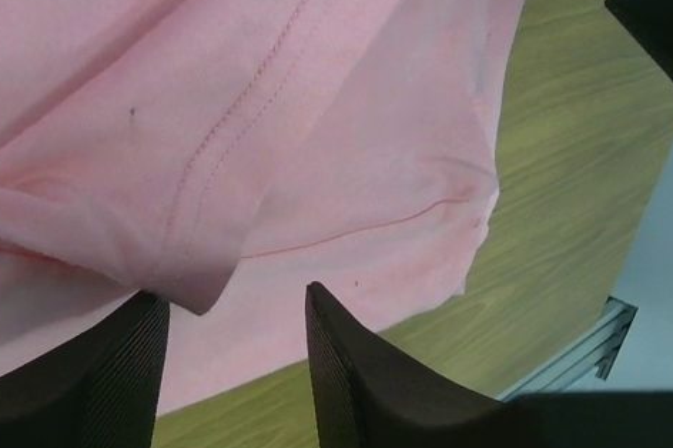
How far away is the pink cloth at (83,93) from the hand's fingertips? 6.2 centimetres
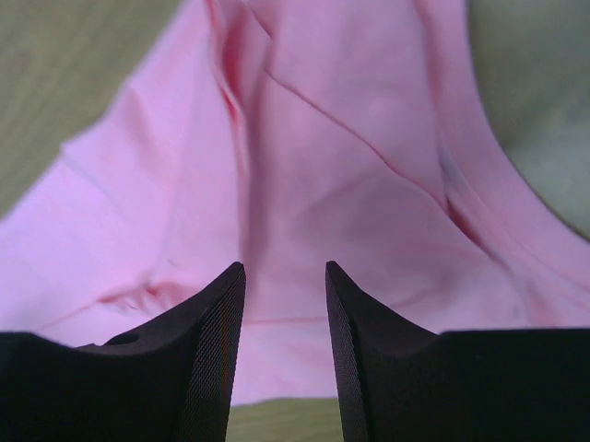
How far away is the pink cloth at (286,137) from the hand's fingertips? 6.0 centimetres
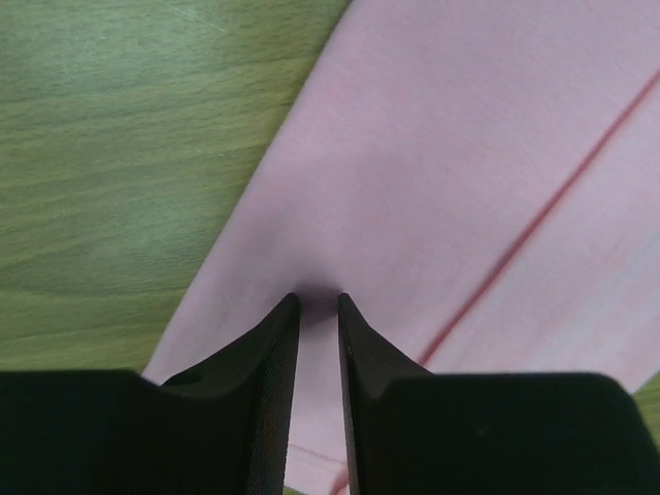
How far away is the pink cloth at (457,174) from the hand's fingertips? 6.6 centimetres
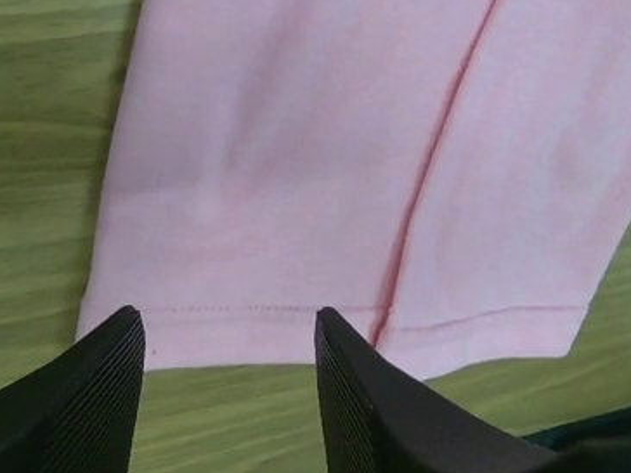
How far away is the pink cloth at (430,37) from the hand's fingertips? 10.2 centimetres
